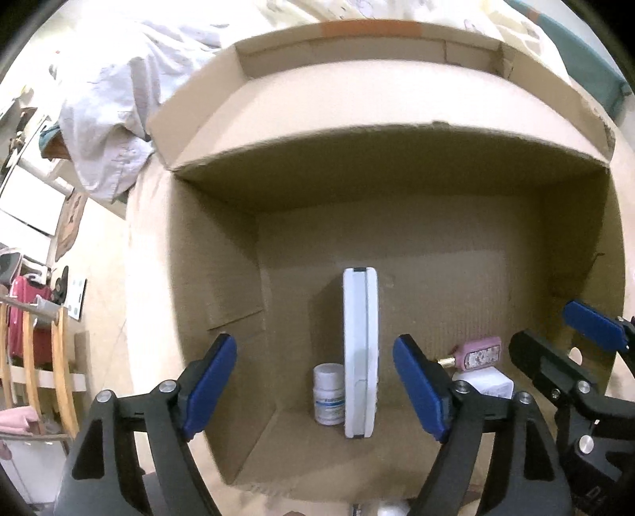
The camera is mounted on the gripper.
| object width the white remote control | 22 mm |
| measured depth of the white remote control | 143 mm |
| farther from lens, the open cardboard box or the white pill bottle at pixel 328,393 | the white pill bottle |
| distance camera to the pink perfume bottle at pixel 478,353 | 155 mm |
